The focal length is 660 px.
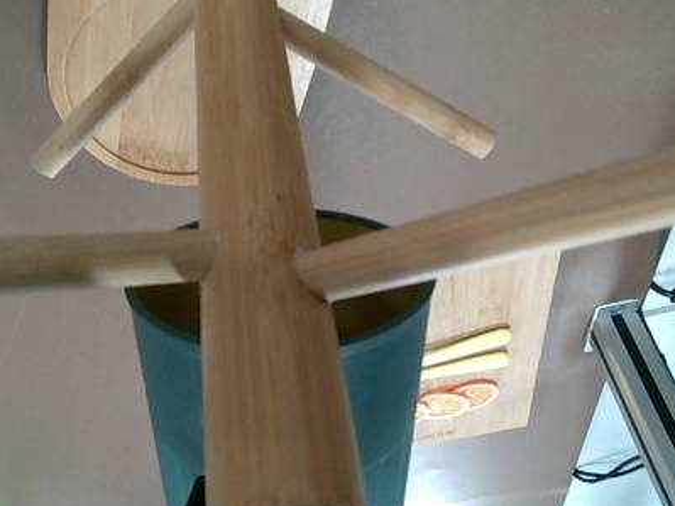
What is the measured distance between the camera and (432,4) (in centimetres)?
35.7

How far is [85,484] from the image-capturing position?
74.1 centimetres

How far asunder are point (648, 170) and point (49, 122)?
14.11 inches

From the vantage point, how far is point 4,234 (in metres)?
0.428

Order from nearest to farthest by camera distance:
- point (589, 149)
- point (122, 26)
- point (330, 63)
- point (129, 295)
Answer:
point (129, 295)
point (330, 63)
point (122, 26)
point (589, 149)

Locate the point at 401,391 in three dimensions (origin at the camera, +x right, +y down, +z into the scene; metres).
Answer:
(0.016, 0.034, 0.162)

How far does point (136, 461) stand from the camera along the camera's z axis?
2.342ft

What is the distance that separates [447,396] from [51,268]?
590 millimetres

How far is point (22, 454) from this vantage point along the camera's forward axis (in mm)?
663

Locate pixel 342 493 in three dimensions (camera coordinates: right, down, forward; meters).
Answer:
(0.001, 0.034, 0.092)

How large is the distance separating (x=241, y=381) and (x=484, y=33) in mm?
323

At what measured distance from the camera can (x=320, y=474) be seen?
92 mm

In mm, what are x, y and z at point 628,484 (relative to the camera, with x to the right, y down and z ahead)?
(453, 362, 1022)

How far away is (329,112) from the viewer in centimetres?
39.8

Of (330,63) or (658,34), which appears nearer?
(330,63)

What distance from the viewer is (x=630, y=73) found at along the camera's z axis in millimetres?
414

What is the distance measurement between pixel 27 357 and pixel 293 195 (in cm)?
49.0

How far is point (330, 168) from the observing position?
433 millimetres

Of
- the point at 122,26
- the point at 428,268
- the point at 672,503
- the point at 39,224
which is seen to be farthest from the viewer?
the point at 672,503

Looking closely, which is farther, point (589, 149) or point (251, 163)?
point (589, 149)

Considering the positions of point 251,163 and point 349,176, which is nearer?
point 251,163

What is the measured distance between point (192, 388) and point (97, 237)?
48 mm

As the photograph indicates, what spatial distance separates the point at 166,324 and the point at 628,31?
0.351 metres
